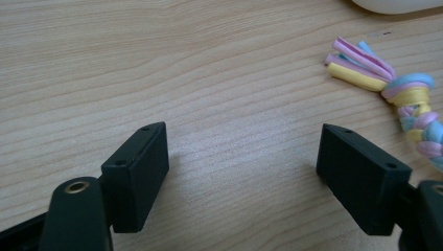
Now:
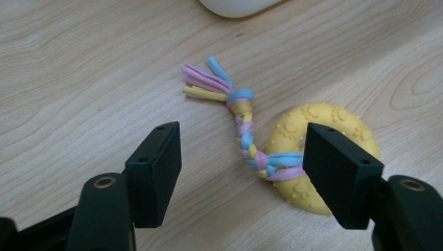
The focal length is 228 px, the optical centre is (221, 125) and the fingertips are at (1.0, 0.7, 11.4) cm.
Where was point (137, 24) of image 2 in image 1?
[270, 6]
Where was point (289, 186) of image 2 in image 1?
out of view
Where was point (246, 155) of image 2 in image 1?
[438, 150]
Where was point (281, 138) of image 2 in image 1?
out of view
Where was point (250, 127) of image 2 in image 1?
[436, 117]
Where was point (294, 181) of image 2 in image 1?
out of view
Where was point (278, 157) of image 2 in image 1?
out of view
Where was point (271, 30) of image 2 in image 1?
[426, 35]
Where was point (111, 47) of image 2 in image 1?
[241, 19]
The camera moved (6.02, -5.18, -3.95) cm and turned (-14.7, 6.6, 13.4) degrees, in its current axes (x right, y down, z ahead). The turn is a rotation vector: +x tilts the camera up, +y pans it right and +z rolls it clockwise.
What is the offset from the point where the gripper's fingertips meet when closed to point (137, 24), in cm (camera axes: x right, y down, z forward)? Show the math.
Same point in image 1: (270, 6)
Lens distortion: small
Without the rotation = (270, 6) rotated by (14.7, -6.6, -13.4) degrees = (208, -87)
Disparity in y = -87 - 24 = -111 px
Pixels from centre = -87 - 125 = -212 px
Depth = (focal length * move down - pixels from centre * move ahead) / disparity = (228 * (-5.18) - (-212) * (-3.95)) / (-111) = (-1181.04 - 837.4) / (-111) = -2018.44 / (-111) = 18.2 cm
Right of the camera ~ -6.8 cm
Down from the camera ~ -8.2 cm
Offset = (right, down, depth) - fingertips = (-6.8, -8.2, 18.2) - (1.0, 0.7, 11.4) = (-7.8, -8.9, 6.8) cm
Between the fingers? no
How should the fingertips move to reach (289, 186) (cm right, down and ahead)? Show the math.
Same point in image 1: out of view, so can't triangulate
Estimated depth ~ 13.4 cm
Right of the camera = (x - centre x) * depth / focal length = (289 - 221) * 13.4 / 228 = 4.0 cm
Down from the camera = (y - centre y) * depth / focal length = (186 - 125) * 13.4 / 228 = 3.6 cm
Offset = (right, down, depth) - fingertips = (4.0, 3.6, 13.4) - (1.0, 0.7, 11.4) = (3.0, 2.9, 2.0) cm
Between the fingers? no
